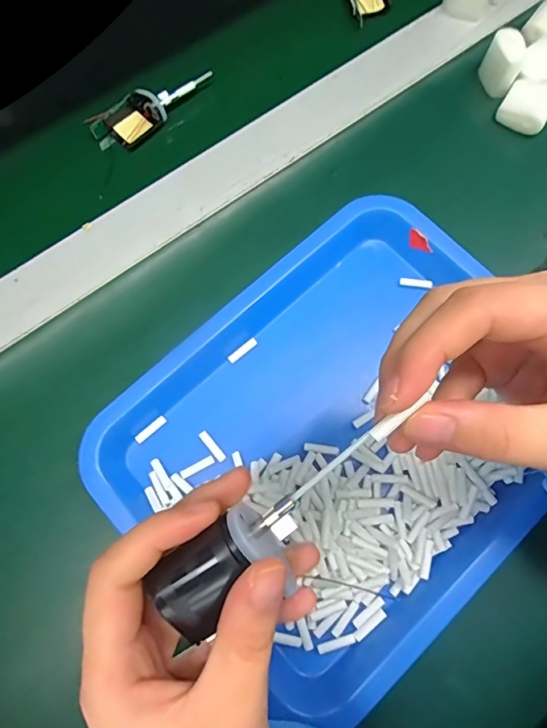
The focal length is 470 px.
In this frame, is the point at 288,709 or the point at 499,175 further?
the point at 499,175

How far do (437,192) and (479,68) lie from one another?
11.9cm

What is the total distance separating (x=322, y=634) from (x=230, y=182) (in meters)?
0.32

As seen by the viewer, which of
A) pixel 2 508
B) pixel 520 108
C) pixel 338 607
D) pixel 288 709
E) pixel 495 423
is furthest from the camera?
pixel 520 108

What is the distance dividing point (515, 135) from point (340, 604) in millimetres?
382

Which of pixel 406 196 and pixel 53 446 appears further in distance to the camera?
pixel 406 196

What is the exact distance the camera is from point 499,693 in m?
0.29

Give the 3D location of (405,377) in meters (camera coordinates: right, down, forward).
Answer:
(0.040, 0.004, 0.142)

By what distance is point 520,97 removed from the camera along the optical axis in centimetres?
37.6

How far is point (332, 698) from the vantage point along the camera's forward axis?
10.21 inches

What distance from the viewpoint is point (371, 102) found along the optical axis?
402 mm

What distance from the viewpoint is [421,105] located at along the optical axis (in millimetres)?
383

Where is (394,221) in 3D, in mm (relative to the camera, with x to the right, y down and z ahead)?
(85, -101, 335)

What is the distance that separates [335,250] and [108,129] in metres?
0.22

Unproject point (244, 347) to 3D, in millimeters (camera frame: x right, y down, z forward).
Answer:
(-20, -11, 330)

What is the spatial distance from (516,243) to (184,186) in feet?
0.84

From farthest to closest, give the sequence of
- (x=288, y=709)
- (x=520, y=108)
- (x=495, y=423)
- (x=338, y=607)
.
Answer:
(x=520, y=108) > (x=338, y=607) > (x=288, y=709) > (x=495, y=423)

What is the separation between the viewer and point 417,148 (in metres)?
0.38

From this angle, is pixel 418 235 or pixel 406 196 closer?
pixel 418 235

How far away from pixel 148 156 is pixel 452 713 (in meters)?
0.45

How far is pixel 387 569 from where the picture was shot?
287 millimetres

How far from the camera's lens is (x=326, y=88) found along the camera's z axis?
39.5 cm

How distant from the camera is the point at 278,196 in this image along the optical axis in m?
0.37
